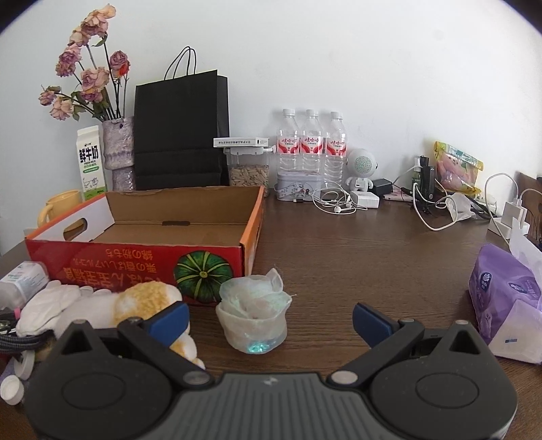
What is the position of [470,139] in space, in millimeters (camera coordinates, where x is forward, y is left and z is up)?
(581, -653, 345)

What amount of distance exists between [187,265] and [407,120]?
713 mm

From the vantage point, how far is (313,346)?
0.664 feet

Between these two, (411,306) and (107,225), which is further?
(107,225)

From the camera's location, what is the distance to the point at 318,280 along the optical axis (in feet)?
0.97

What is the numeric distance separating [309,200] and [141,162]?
1.516 ft

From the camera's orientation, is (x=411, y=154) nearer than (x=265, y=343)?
No

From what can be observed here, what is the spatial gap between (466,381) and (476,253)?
451mm

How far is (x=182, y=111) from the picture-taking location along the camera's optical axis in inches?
21.11

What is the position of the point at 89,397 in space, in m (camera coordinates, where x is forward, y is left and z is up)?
(0.038, 0.042, -0.035)

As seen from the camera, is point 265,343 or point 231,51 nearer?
point 265,343

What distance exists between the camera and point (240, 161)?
58.5 cm

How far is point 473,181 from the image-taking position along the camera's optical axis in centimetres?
60.0

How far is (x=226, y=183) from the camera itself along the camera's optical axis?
630mm

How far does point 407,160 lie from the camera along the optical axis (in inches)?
25.42

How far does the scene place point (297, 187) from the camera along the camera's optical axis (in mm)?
576

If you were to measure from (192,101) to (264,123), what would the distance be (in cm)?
20.9

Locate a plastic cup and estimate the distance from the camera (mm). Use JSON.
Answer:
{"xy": [252, 318], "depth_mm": 175}
